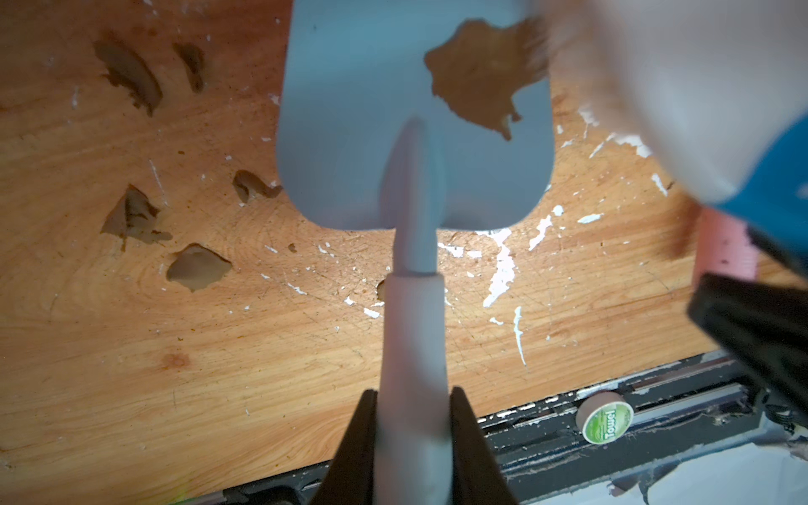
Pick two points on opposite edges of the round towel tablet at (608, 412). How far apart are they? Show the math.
Actual size: about 4.5 cm
Edge pixels: (584, 437), (623, 398)
Apparent size = sqrt((623 - 584)^2 + (437 - 398)^2) = 55 px
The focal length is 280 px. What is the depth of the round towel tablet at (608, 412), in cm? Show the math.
Distance from the camera = focal length * actual size / apparent size = 280 * 4.5 / 55 = 22.9 cm
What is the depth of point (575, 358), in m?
0.22
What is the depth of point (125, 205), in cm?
14.0
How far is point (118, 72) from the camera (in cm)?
12.4
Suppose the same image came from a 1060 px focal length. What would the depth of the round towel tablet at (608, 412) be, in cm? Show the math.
Distance from the camera = focal length * actual size / apparent size = 1060 * 4.5 / 55 = 86.7 cm
